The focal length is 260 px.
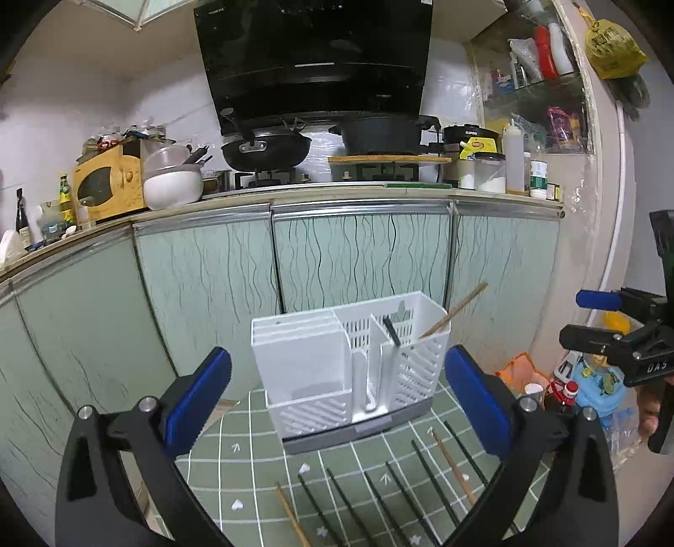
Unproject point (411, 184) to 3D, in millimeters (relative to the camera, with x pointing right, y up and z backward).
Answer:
(198, 251, -638)

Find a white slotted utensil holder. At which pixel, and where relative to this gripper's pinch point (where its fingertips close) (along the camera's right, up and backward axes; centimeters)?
[350, 366], offset (1.6, -6.5, -15.3)

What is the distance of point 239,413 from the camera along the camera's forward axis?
370 millimetres

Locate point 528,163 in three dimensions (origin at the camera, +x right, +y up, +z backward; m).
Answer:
(0.639, 0.385, -0.627)

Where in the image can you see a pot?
(379, 135)

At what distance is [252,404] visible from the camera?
39.2cm

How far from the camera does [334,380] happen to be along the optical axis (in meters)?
0.296

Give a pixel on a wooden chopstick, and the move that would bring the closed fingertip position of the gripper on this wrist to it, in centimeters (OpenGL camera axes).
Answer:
(455, 312), offset (14.6, -0.6, -16.3)

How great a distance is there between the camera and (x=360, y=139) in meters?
0.764

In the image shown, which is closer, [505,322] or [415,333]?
[415,333]

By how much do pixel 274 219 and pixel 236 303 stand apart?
0.255 metres

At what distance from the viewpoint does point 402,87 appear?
0.823m

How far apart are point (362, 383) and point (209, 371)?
244mm

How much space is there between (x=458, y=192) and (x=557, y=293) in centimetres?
51.7

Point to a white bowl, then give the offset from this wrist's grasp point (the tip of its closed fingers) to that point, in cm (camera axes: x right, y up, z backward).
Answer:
(173, 185), offset (-43.3, 28.2, -42.5)

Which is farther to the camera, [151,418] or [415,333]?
[415,333]

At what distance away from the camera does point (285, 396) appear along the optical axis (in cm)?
29.3

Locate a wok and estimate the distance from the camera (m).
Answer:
(266, 152), 0.710 m

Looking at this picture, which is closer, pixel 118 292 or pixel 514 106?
pixel 118 292

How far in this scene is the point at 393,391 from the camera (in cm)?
31.4

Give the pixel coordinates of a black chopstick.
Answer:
(392, 330)

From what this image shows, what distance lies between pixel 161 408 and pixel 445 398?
44.3cm

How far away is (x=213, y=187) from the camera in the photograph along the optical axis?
0.799 meters
